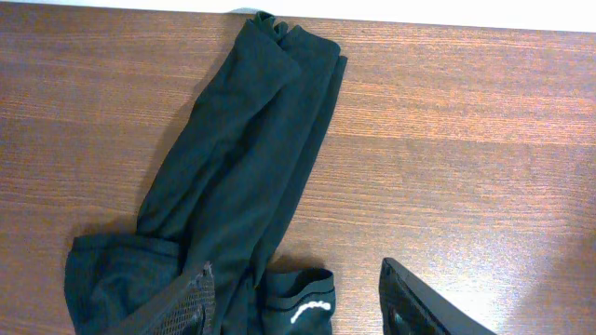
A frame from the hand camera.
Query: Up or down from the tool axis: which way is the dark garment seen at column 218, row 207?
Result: down
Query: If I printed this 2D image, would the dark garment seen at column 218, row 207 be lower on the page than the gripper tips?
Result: no
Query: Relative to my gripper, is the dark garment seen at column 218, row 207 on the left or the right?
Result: left
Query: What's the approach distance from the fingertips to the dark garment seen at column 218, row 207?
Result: 20.4cm
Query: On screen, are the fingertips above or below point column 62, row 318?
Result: above
